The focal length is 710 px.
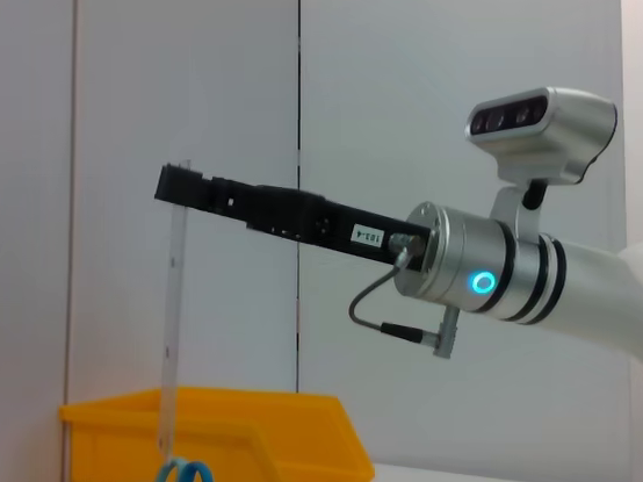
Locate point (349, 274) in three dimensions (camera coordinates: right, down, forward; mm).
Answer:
(37, 44, 911)

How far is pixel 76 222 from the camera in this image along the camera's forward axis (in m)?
0.584

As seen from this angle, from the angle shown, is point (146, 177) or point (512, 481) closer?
point (146, 177)

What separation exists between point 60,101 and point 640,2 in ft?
5.491

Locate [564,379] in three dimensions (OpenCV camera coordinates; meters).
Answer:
(0.275, 0.157, 0.808)

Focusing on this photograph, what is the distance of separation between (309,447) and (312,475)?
23 millimetres

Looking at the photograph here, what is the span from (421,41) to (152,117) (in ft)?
1.252

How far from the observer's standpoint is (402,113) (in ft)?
2.939

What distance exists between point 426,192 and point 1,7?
1.710 feet

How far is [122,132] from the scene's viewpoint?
637 millimetres

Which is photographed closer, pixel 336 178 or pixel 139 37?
pixel 139 37

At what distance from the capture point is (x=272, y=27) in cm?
88.9

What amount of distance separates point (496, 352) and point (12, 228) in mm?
554

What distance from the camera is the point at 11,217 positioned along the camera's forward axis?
0.525 metres

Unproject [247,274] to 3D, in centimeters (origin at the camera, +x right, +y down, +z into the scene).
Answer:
(-8.6, 4.0, 82.6)

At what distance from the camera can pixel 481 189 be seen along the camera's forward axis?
855 mm

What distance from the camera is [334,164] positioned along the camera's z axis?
92.6 centimetres

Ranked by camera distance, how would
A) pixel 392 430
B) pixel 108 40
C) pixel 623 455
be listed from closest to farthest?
pixel 108 40
pixel 623 455
pixel 392 430

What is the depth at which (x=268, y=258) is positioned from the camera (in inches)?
34.31

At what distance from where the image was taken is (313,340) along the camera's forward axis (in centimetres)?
92.6

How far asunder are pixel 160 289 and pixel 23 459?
20.2 cm

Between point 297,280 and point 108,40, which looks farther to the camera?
point 297,280

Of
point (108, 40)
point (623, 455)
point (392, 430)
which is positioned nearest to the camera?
point (108, 40)
